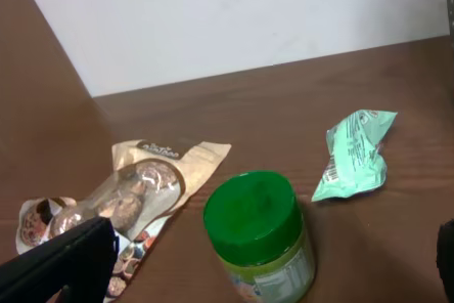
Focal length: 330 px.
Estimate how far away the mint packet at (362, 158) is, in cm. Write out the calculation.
True span ≈ 5.0 cm
Opposite edges: (329, 153), (385, 162)
Span in the image = √((385 − 329)² + (162 − 153)²) = 57 px
Depth = focal length × true span / span in the image = 330 × 5.0 / 57 = 28.9 cm
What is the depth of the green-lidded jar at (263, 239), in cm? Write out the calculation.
True span ≈ 6.0 cm
Opposite edges: (219, 255), (303, 225)
Span in the image = √((303 − 219)² + (255 − 225)²) = 89 px
Depth = focal length × true span / span in the image = 330 × 6.0 / 89 = 22.2 cm
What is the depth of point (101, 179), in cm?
45.3
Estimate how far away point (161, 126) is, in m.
0.544
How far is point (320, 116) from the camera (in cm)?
45.3
